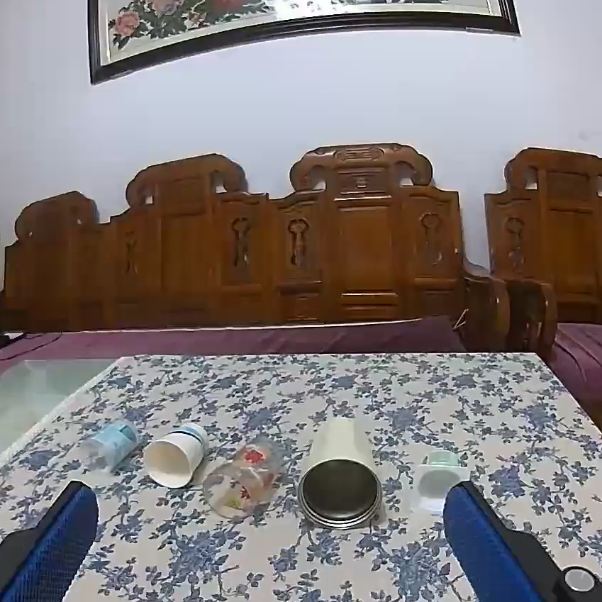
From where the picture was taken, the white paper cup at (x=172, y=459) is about 552 millimetres away.
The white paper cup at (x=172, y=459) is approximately 66 millimetres in width.
